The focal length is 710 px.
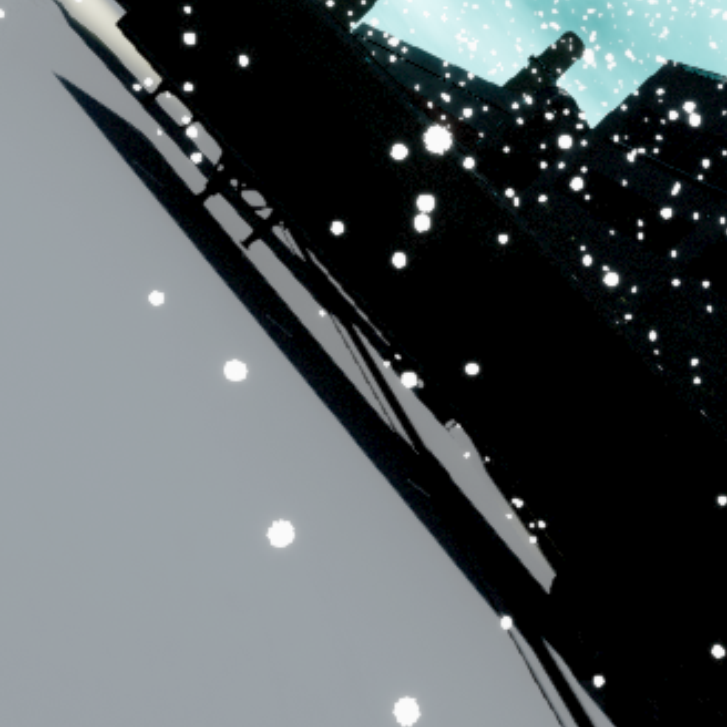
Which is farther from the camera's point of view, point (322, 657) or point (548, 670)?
point (548, 670)

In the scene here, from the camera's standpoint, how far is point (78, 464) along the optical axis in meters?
5.09

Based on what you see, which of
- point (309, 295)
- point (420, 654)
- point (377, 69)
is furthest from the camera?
point (309, 295)

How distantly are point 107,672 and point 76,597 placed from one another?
44cm

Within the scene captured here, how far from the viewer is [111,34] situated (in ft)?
79.2

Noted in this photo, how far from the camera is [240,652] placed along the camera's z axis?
4926 mm

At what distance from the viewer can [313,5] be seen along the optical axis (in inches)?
466

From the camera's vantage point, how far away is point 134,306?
7.92 metres

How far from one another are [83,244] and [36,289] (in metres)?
1.76

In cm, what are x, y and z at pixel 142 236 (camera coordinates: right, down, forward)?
(-283, -175, 1008)

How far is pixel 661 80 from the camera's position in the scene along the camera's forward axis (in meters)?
25.3

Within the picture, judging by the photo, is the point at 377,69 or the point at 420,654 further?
the point at 377,69

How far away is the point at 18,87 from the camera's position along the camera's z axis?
1064 cm

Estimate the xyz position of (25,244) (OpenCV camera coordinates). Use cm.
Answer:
(-292, -110, 696)

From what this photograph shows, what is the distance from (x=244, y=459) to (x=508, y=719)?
388 centimetres

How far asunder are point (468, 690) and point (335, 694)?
2.49m

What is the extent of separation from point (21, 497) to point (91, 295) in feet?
10.6

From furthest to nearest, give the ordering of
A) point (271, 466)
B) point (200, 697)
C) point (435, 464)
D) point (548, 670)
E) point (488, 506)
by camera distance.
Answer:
point (488, 506), point (435, 464), point (548, 670), point (271, 466), point (200, 697)

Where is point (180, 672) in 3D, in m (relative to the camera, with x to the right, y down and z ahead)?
(-0.95, 1.69, 4.36)

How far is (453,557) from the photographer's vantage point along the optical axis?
10.5m

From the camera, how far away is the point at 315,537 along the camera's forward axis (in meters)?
7.18

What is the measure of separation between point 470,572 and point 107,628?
7.32m

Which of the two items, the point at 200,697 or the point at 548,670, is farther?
the point at 548,670
